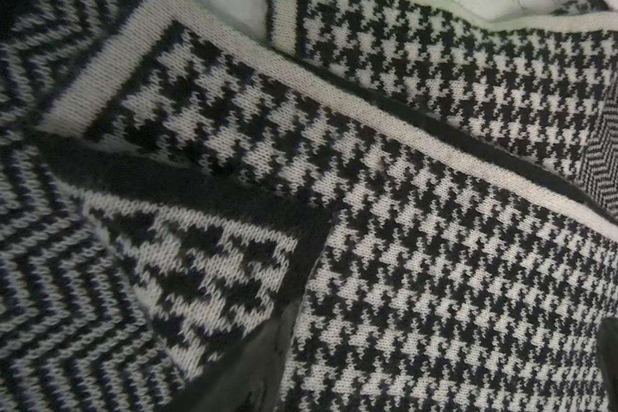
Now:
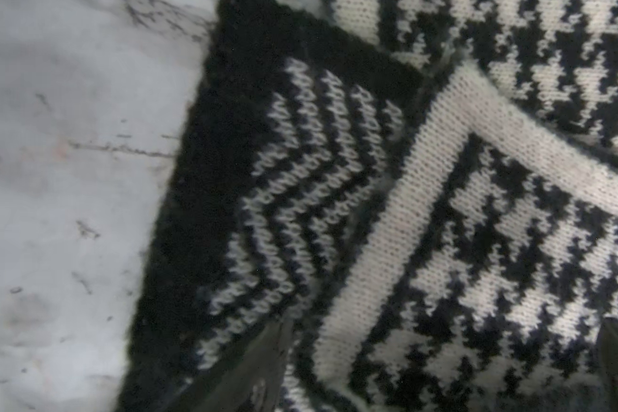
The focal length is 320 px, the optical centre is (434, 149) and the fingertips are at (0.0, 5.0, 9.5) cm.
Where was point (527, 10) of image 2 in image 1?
[376, 46]
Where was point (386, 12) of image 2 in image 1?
[300, 39]
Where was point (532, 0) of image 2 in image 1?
[378, 42]
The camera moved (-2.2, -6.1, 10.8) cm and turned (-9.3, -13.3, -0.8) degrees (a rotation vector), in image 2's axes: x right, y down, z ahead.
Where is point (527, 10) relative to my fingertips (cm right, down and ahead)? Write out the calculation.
Match in image 1: (376, 46)
Lens distortion: small
Corrected for the turn = (376, 46) rotated by (9.3, 13.3, 0.8) degrees = (452, -13)
Shift in x = 452 - 527 = -75 px
Pixels from centre = 452 - 434 = 18 px
Depth = (focal length · move right - pixels from centre · move ahead) / shift = (320 · (-2.2) - 18 · 10.8) / (-75) = (-704 - 194.4) / (-75) = -898.4 / (-75) = 12.0 cm
Right of the camera ≈ 3.5 cm
Down from the camera ≈ -4.9 cm
Offset = (right, down, depth) - fingertips = (3.5, -4.9, 12.0) - (0.0, 5.0, 9.5) = (3.5, -9.9, 2.5) cm
Would closing now pinch that exact spot? no
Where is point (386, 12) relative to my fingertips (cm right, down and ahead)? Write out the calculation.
Match in image 1: (300, 39)
Lens distortion: small, but non-square pixels can throw off triangulation
Depth ≈ 10.6 cm
Right of the camera ≈ -1.6 cm
Down from the camera ≈ -4.3 cm
Offset = (right, down, depth) - fingertips = (-1.6, -4.3, 10.6) - (0.0, 5.0, 9.5) = (-1.6, -9.3, 1.1) cm
Would closing now pinch that exact spot? no
